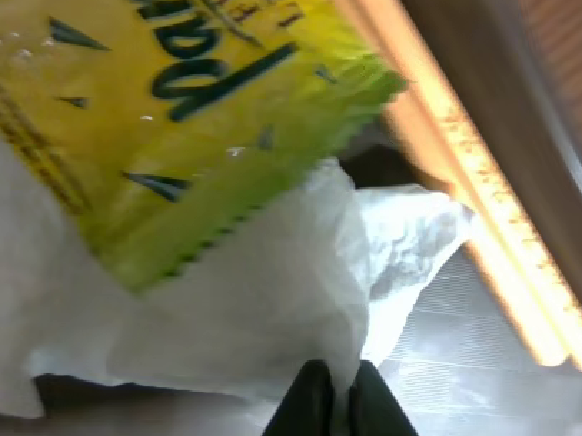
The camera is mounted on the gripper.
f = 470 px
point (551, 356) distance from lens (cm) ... 10.2
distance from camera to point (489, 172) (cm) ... 9.1
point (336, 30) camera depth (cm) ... 8.2
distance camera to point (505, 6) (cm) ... 9.4
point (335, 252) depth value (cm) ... 9.5
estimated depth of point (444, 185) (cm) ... 9.2
